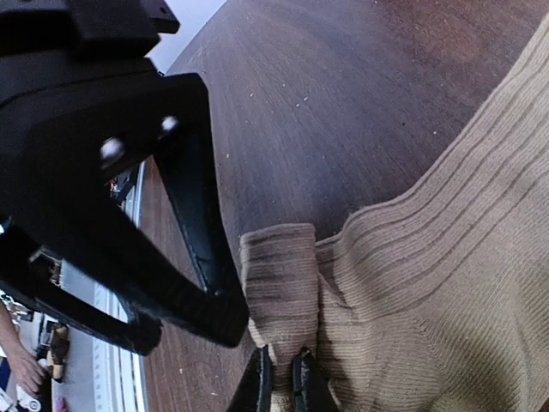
sideways and up-down end effector shift to the tan-brown ribbed sock: Right 0.039 meters, up 0.031 meters
sensor-to-tan-brown ribbed sock distance: 0.072 meters
